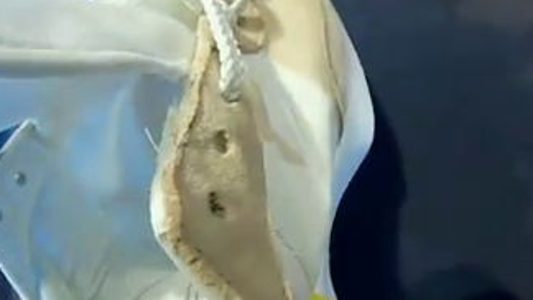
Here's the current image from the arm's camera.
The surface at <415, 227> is zero centimetres above the work surface.
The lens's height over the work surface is twenty-one centimetres.
